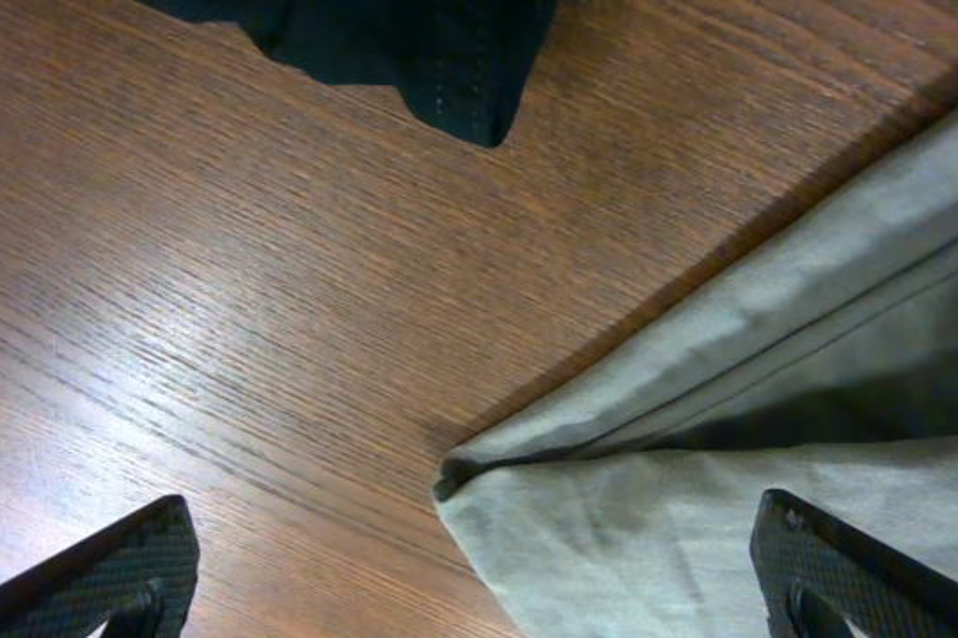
Figure out the distance from the fingertips to the black garment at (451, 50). Give it in centimetres.

8.0

